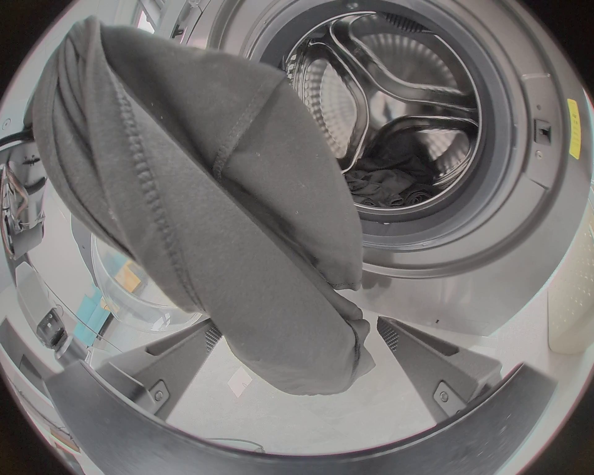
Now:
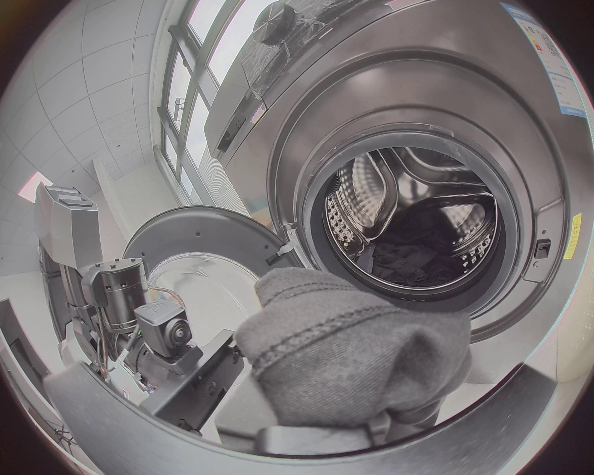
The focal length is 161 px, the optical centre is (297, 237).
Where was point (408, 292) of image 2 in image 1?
[380, 212]
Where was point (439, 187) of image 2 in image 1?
[415, 105]
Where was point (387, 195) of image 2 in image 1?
[357, 117]
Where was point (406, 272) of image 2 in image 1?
[379, 197]
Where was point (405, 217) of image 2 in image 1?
[378, 144]
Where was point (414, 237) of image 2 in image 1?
[389, 163]
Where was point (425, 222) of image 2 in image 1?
[402, 147]
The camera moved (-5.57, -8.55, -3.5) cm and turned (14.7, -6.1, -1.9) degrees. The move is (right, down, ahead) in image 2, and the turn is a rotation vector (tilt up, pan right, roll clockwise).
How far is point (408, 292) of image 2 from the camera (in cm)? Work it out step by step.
In image 1: (380, 212)
Lens distortion: too large to triangulate
Depth by eye: about 28.4 cm
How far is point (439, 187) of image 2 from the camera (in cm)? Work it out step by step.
In image 1: (415, 105)
Lens distortion: too large to triangulate
Depth by eye: about 30.9 cm
